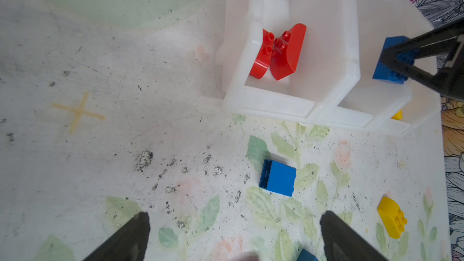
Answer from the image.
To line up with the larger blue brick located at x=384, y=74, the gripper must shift right.
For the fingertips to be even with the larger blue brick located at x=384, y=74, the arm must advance 14.3 cm.
